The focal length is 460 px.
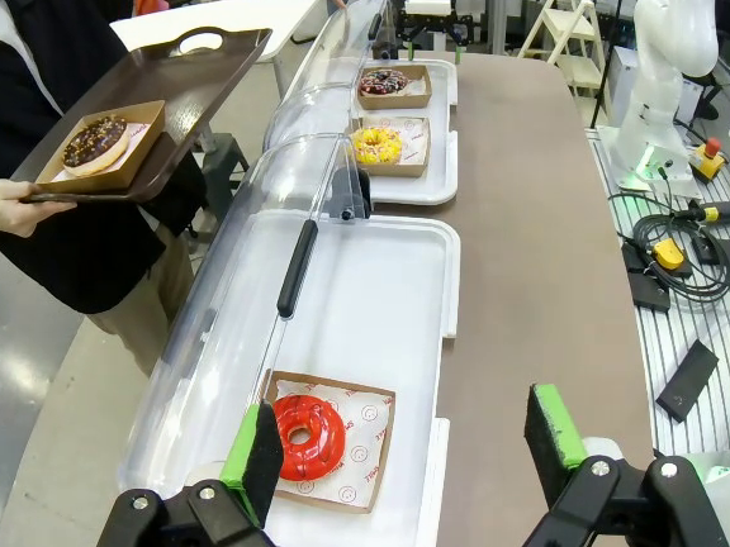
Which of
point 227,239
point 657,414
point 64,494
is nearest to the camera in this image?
point 227,239

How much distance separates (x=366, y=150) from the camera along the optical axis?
71.7 cm

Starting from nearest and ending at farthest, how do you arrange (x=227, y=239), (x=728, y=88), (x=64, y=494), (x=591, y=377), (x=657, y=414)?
(x=227, y=239) < (x=591, y=377) < (x=657, y=414) < (x=64, y=494) < (x=728, y=88)

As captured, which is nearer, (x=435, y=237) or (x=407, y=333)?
(x=407, y=333)

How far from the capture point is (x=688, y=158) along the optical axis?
33.28 inches

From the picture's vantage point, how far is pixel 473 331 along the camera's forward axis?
541mm

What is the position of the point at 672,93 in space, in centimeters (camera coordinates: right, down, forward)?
(62.5, -36.4, 73.3)

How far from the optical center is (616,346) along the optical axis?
510mm

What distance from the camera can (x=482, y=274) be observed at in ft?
1.94

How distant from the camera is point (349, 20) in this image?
0.70 meters

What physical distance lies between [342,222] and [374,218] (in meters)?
0.04

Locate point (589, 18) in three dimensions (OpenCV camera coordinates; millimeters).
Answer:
(994, -1119, 1631)

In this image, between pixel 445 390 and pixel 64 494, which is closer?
pixel 445 390

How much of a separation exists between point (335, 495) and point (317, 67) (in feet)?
1.87

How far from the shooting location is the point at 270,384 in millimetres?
481

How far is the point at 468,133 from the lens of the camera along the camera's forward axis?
784 mm

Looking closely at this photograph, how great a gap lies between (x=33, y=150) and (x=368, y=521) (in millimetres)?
600

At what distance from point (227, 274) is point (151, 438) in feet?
0.53

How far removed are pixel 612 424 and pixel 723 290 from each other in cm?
46.4

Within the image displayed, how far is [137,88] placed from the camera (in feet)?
1.90

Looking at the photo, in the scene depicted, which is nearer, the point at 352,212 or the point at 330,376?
the point at 330,376

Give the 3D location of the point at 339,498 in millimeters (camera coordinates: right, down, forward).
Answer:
(-25, 225, 422)

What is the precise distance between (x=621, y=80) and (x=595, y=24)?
17.62 inches
